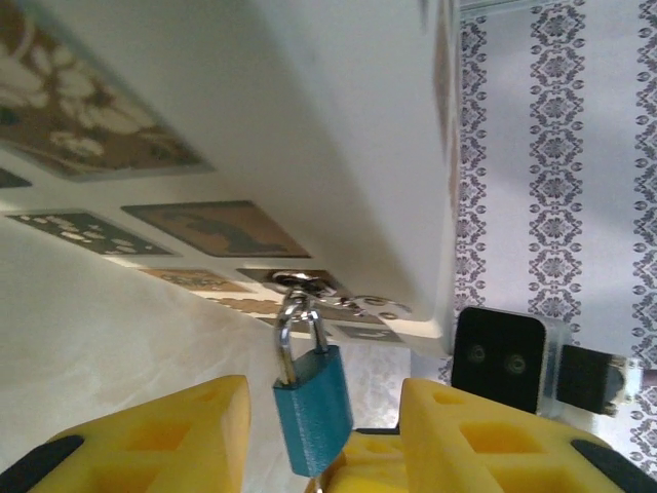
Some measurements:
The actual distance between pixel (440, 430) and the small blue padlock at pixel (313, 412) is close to 4.2 cm.
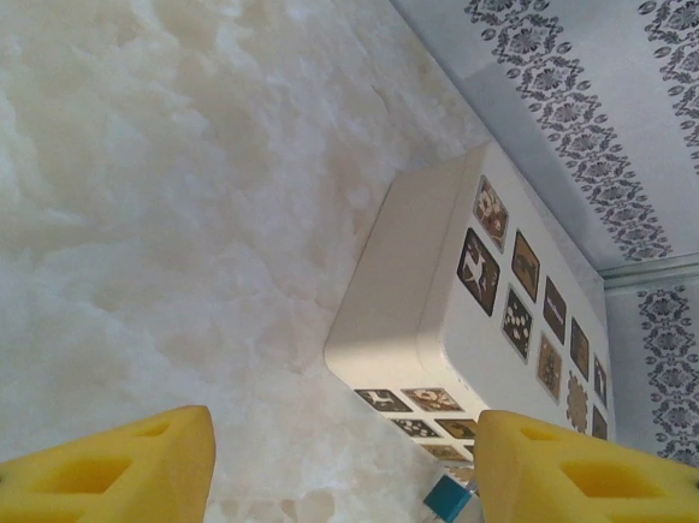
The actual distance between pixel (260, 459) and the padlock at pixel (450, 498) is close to 14.6 cm.
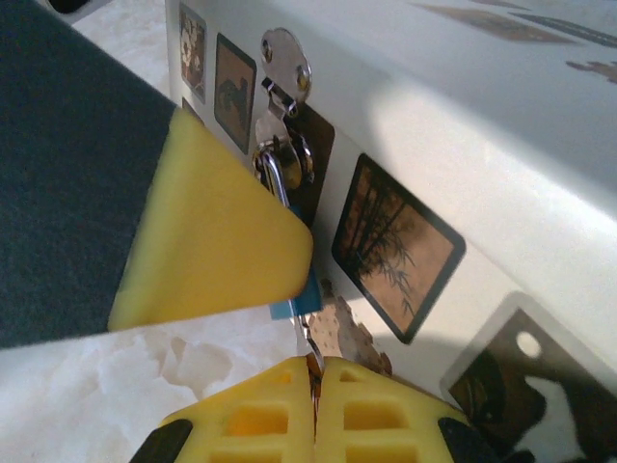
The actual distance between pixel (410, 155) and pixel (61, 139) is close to 5.1 cm.
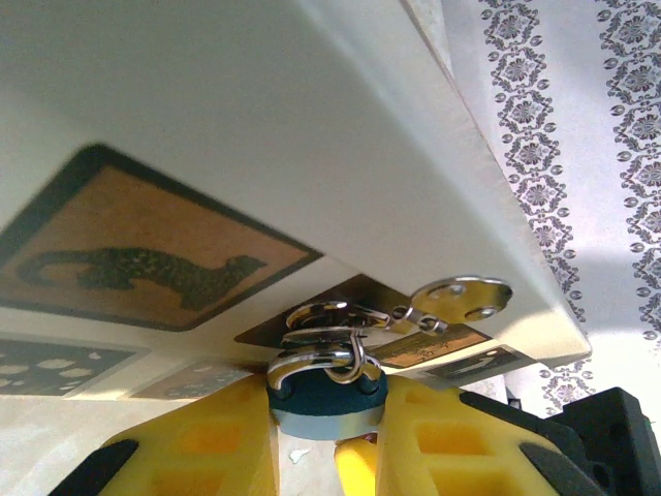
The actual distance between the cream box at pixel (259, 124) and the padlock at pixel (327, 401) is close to 5.9 cm.
